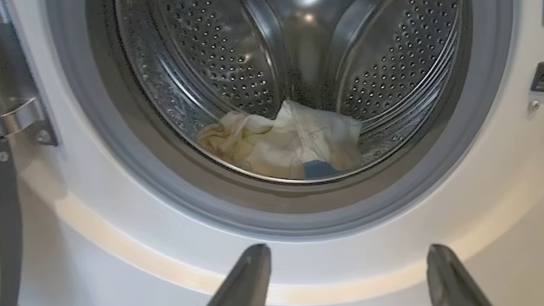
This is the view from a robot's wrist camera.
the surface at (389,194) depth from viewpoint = 34.9cm
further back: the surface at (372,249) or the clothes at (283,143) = The clothes at (283,143)
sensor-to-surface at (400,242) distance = 37.4cm
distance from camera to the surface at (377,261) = 38.9cm
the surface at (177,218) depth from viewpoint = 39.8cm
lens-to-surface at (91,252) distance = 41.2cm
